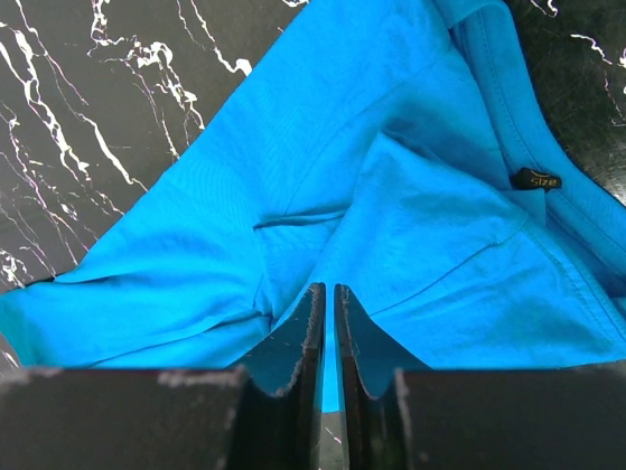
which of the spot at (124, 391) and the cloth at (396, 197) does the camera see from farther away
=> the cloth at (396, 197)
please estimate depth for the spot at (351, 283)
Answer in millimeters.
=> ~246mm
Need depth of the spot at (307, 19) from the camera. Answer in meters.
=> ~0.217m
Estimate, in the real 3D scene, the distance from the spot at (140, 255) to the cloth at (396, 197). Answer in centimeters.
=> ~21.5cm
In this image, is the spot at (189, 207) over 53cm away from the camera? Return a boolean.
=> false
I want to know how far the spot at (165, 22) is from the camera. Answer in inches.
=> ~10.4in
